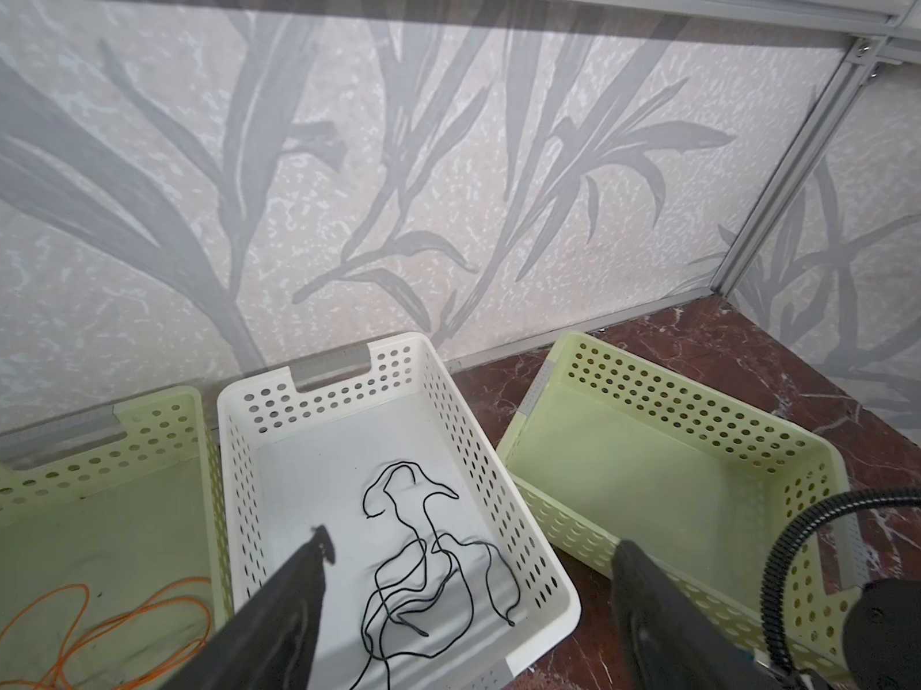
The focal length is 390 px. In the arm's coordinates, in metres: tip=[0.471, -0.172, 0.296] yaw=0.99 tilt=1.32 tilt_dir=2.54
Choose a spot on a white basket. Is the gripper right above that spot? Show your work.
White basket: at (307, 447)
Going straight down, the gripper lands: below the picture
Error right in the picture ≈ -0.143 m
Error up in the picture ≈ 0.210 m
Picture right, in the arm's axes = (cos(yaw), sin(yaw)) = (cos(0.99), sin(0.99)) = (0.549, 0.836)
Picture up, in the arm's axes = (-sin(yaw), cos(yaw)) = (-0.836, 0.549)
Move = error right × picture right + error up × picture up = -0.143 × (0.549, 0.836) + 0.210 × (-0.836, 0.549) = (-0.254, -0.004) m
New position = tip + move = (0.471, -0.172) + (-0.254, -0.004) = (0.217, -0.176) m
Distance to move = √((-0.254)² + (-0.004)²) = 0.254 m
Lined up (within 0.02 m)? 0.254 ≥ 0.02, so no
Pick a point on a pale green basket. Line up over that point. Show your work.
Pale green basket: at (637, 456)
Going straight down, the gripper lands: below the picture
Error right in the picture ≈ 0.229 m
Error up in the picture ≈ 0.220 m
Picture right, in the arm's axes = (cos(yaw), sin(yaw)) = (cos(0.99), sin(0.99)) = (0.549, 0.836)
Picture up, in the arm's axes = (-sin(yaw), cos(yaw)) = (-0.836, 0.549)
Move = error right × picture right + error up × picture up = 0.229 × (0.549, 0.836) + 0.220 × (-0.836, 0.549) = (-0.058, 0.312) m
New position = tip + move = (0.471, -0.172) + (-0.058, 0.312) = (0.413, 0.140) m
Distance to move = √((-0.058)² + 0.312²) = 0.317 m
Lined up already (within 0.02 m)? 0.317 ≥ 0.02, so no
